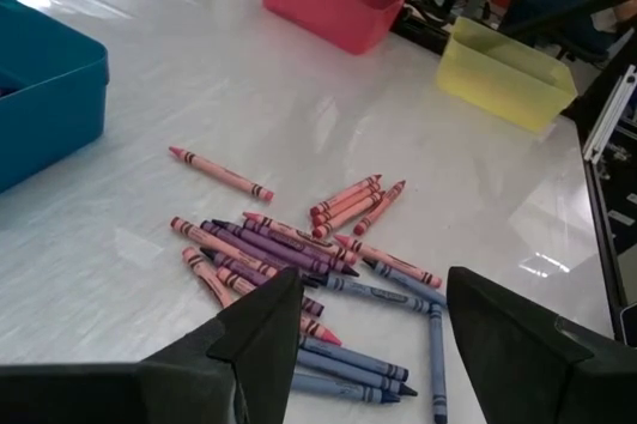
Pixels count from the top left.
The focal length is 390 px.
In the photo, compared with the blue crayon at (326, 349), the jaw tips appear higher.
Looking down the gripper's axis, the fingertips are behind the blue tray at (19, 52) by 23 cm.
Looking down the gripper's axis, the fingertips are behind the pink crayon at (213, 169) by 21 cm.
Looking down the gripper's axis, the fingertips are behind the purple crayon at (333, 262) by 16 cm.
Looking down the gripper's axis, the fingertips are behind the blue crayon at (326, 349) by 10 cm.
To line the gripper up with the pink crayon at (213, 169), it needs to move 11 cm left.
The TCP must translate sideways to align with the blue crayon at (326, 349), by 2 cm left.
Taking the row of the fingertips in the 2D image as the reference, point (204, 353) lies below it.
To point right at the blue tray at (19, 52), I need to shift 26 cm left and 8 cm up.
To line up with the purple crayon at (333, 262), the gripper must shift left.
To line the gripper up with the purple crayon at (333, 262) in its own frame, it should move 1 cm left and 7 cm down.
